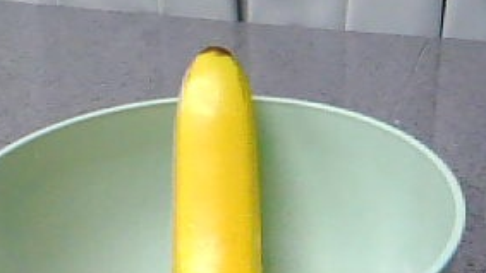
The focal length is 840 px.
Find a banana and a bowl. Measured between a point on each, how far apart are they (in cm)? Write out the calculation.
Banana: at (218, 213), depth ≈ 36.2 cm
Bowl: at (54, 230), depth ≈ 38.6 cm
Gap in the image plane ≈ 7.7 cm
Depth gap = 38.6 - 36.2 = 2.4 cm
Straight-line distance = sqrt(gap in the image plane^2 + depth gap^2) = sqrt(7.7^2 + 2.4^2) = 8.1 cm
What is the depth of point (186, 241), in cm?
36.0
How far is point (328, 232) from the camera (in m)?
0.41
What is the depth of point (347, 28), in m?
0.81
